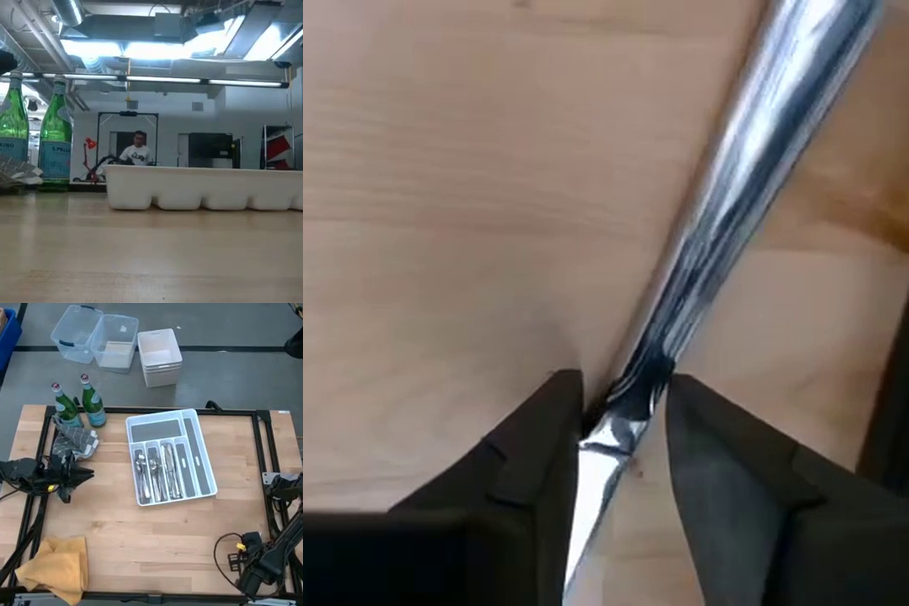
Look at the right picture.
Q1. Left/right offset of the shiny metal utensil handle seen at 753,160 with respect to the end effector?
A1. Right: 2.2 centimetres.

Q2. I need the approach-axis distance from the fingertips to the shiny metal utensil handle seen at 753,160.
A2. ~0.6 centimetres.

